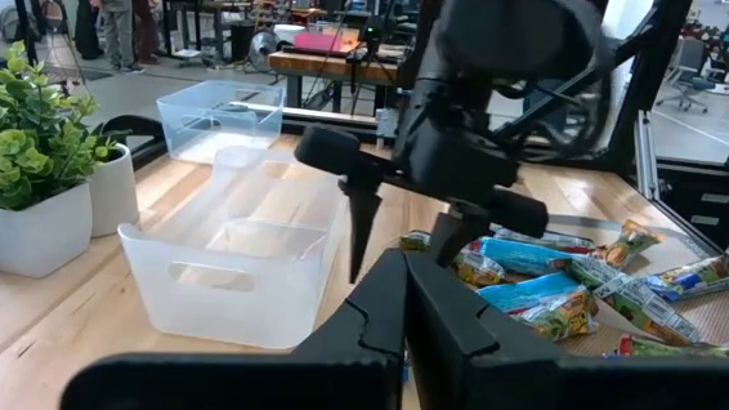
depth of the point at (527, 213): 0.299 m
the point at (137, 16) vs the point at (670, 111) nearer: The point at (670, 111)
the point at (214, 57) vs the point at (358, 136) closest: The point at (358, 136)
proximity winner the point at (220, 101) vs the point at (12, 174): The point at (12, 174)
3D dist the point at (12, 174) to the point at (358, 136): 0.533 m
